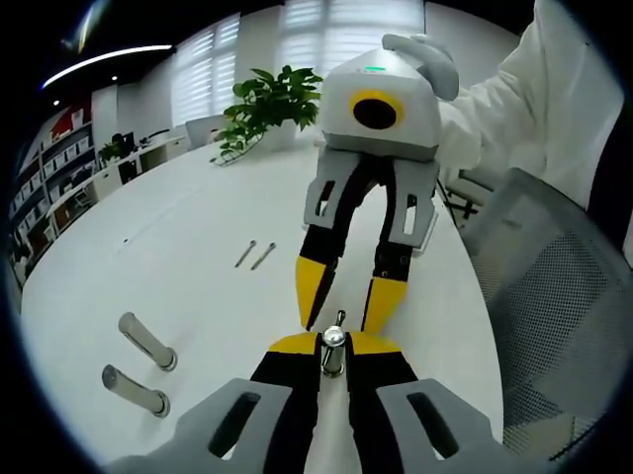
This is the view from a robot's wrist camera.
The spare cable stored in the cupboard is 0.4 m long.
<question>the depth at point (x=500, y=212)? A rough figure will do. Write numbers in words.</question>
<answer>Twenty-five centimetres</answer>
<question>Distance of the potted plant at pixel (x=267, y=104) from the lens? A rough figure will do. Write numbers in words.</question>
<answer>Sixty-one centimetres</answer>
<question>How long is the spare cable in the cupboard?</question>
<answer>0.4 m</answer>
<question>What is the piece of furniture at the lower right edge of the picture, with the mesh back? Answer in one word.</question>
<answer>Chair</answer>
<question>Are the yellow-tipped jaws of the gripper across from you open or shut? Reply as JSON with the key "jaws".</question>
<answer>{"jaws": "open"}</answer>
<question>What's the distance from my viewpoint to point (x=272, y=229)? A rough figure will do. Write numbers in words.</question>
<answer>Thirty centimetres</answer>
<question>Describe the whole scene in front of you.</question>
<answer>You are at a white table in an office-like room, with your jaws around a shiny metal part and another gripper with yellow tips facing you, held by someone in white. Two metal cylinders and two thin metal pieces are also on the table. Behind are a leafy green plant, windows with blinds and shelves along the left.</answer>
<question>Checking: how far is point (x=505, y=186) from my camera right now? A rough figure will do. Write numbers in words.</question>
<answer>Twenty-four centimetres</answer>
